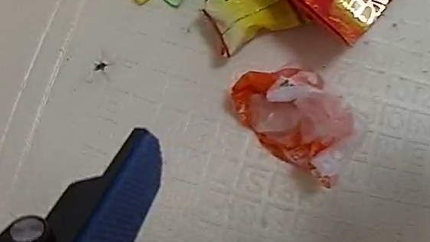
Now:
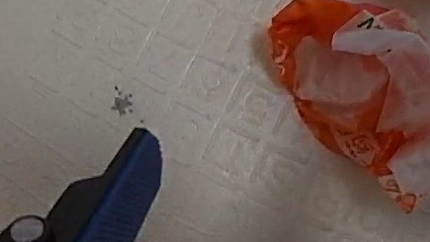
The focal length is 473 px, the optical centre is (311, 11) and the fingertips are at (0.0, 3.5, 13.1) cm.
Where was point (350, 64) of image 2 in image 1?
[280, 108]
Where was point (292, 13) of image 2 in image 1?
[241, 83]
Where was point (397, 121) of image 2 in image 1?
[312, 136]
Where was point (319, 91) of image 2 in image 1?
[266, 126]
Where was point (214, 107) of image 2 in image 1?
[207, 145]
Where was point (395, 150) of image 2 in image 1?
[317, 153]
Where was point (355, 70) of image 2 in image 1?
[283, 111]
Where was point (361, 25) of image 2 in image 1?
[281, 85]
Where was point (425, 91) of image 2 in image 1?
[323, 116]
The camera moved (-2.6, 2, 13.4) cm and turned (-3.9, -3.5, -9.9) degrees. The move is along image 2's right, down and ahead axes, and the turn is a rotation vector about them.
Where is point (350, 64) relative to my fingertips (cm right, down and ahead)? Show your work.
Match in image 1: (280, 108)
Lens distortion: small
Without the rotation = (280, 108) rotated by (3.9, 3.5, 9.9) degrees = (296, 71)
Disparity in x = 296 − 350 = -54 px
Pixels from centre = 296 − 311 = -15 px
Depth = (focal length × move right − pixels from centre × move ahead) / disparity = (473 × (-2.6) − (-15) × 13.4) / (-54) = (-1229.8 − (-201)) / (-54) = -1028.8 / (-54) = 19.1 cm
Right of the camera = (x − centre x) × depth / focal length = (350 − 311) × 19.1 / 473 = 1.6 cm
Down from the camera = (y − centre y) × depth / focal length = (64 − 11) × 19.1 / 473 = 2.1 cm
From the fingertips = (right, down, depth) − fingertips = (1.6, 2.1, 19.1) − (0.0, 3.5, 13.1) = (1.6, -1.4, 6.0) cm
Between the fingers? no
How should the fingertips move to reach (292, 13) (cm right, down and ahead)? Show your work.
Match in image 1: (241, 83)
Lens distortion: small
Without the rotation = (241, 83) rotated by (3.9, 3.5, 9.9) degrees = (262, 40)
Disparity in x = 262 − 292 = -30 px
Pixels from centre = 262 − 311 = -49 px
Depth = (focal length × move right − pixels from centre × move ahead) / disparity = (473 × (-2.6) − (-49) × 13.4) / (-30) = (-1229.8 − (-656.6)) / (-30) = -573.2 / (-30) = 19.1 cm
Right of the camera = (x − centre x) × depth / focal length = (292 − 311) × 19.1 / 473 = -0.8 cm
Down from the camera = (y − centre y) × depth / focal length = (13 − 11) × 19.1 / 473 = 0.1 cm
From the fingertips = (right, down, depth) − fingertips = (-0.8, 0.1, 19.1) − (0.0, 3.5, 13.1) = (-0.8, -3.4, 6.0) cm
Between the fingers? no
